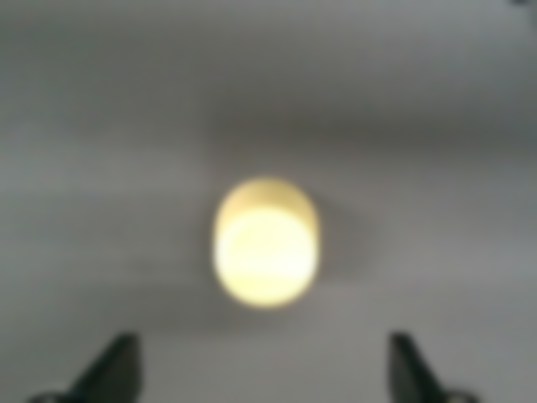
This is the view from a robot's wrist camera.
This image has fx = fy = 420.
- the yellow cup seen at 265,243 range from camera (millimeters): 228
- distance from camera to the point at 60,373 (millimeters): 329
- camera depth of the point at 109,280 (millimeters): 320
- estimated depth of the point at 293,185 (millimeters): 311
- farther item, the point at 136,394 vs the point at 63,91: point at 63,91
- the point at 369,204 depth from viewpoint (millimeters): 313
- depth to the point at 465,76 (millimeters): 301
